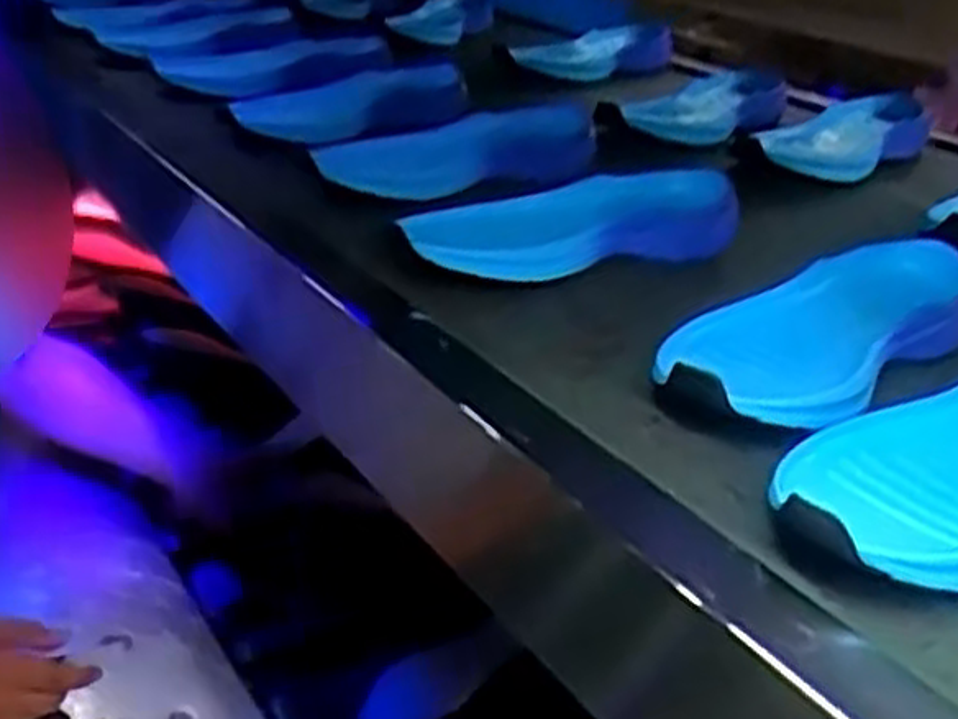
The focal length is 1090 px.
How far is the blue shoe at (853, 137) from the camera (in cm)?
100.8
